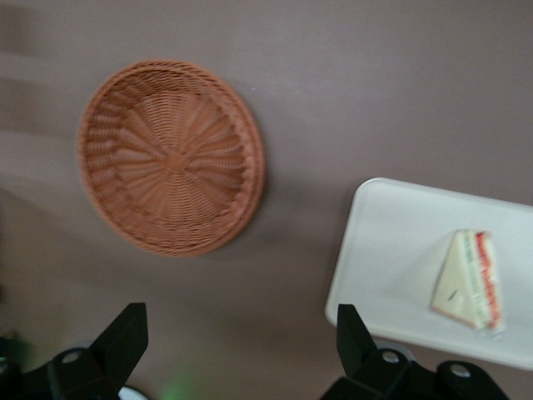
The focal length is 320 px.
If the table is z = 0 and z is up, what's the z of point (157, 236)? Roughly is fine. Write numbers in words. Four centimetres.
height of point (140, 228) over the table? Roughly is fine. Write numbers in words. Three centimetres.
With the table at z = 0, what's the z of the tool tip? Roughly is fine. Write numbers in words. Thirty-seven centimetres.
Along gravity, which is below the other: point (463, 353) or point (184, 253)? Point (463, 353).
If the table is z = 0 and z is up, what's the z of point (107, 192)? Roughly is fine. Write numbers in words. Four centimetres.
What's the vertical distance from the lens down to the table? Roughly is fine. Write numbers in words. Fifty-one centimetres.
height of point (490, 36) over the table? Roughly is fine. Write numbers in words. Zero centimetres.
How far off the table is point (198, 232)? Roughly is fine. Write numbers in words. Three centimetres.
